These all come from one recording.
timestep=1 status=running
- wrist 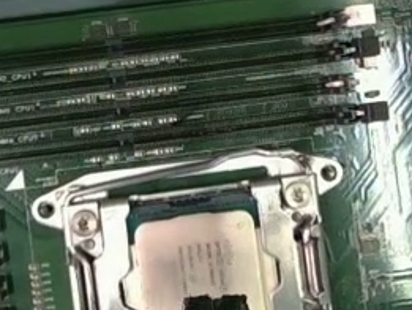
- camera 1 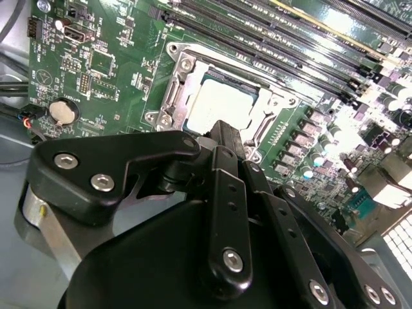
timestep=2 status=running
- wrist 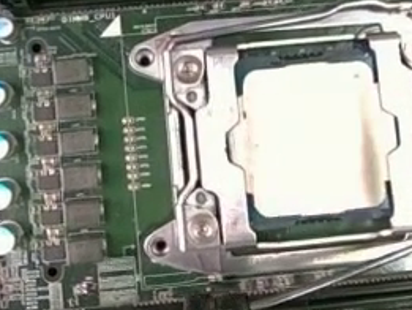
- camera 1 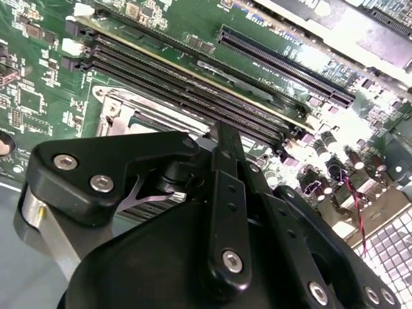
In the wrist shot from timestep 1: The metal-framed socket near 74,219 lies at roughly 20.5 cm from the camera.
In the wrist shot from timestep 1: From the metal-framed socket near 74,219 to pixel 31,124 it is 3.4 cm.
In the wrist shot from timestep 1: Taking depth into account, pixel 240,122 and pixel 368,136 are 4.5 cm apart.
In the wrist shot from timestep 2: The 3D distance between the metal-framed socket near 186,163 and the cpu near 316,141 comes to 3.9 cm.
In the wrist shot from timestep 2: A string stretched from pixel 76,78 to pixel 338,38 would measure 7.9 cm.
